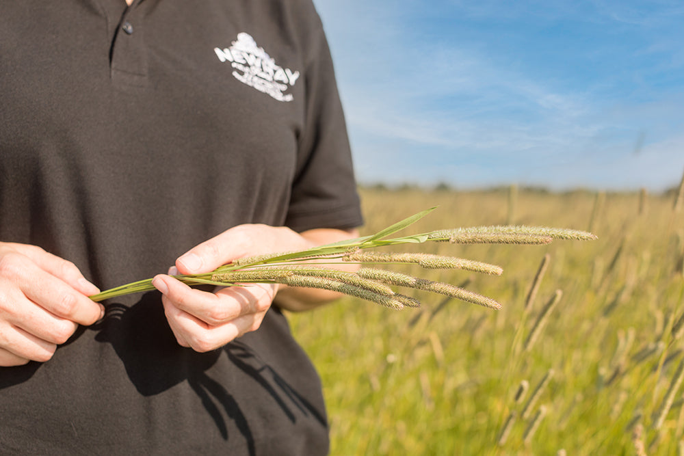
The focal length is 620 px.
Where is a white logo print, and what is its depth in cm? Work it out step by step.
Position in the image: (258, 68)
Edges: (217, 47), (292, 97)
Size in pixels = sqrt((292 - 217)**2 + (97 - 47)**2) = 90 px
Real size ~ 9.6 cm
Distance = focal length * real size / size in pixels = 620 * 9.6 / 90 = 66.1 cm
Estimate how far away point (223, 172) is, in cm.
61.3
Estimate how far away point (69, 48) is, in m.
0.549
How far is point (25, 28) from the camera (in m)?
0.543
